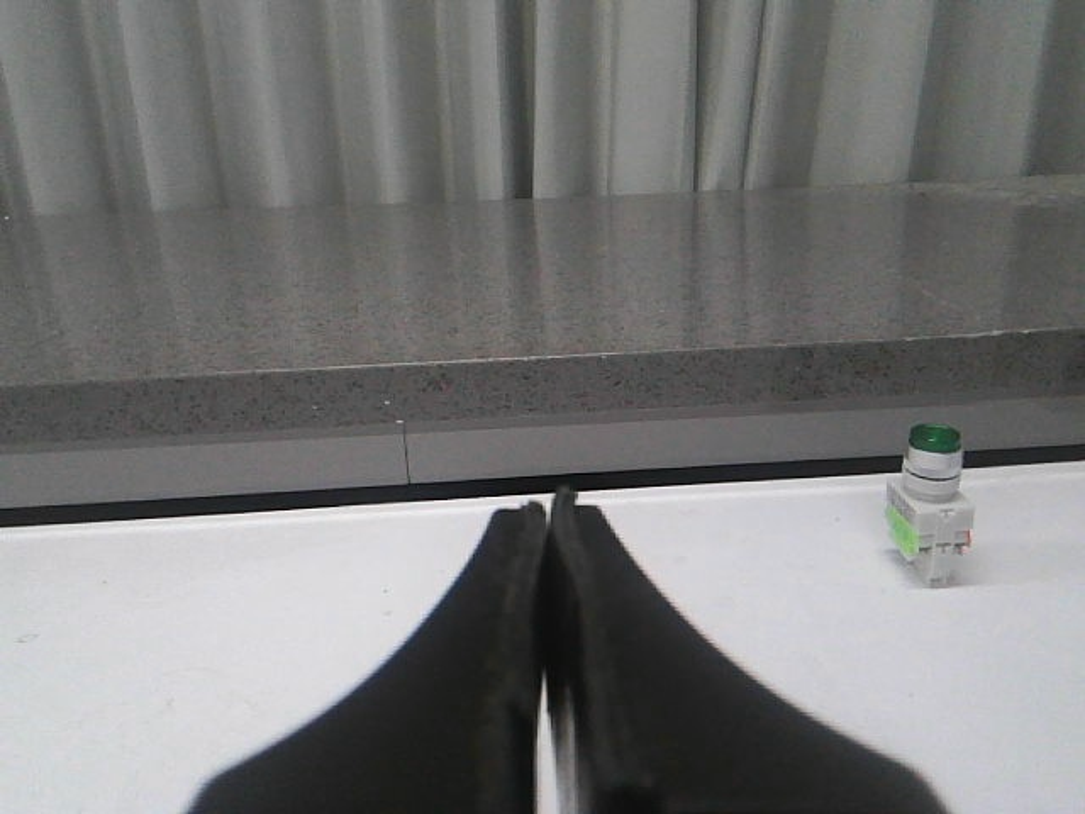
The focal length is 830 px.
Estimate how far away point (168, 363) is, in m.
0.528
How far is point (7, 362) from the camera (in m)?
0.545
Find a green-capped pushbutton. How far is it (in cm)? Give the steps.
Position in the image: (928, 529)
Opposite edges: (914, 425), (942, 584)
Apparent span = √((942 − 914)² + (584 − 425)²) = 161 px
Real span ≈ 8.4 cm
Depth = focal length × real span / apparent span = 830 × 8.4 / 161 = 43.3 cm
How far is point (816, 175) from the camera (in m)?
1.146
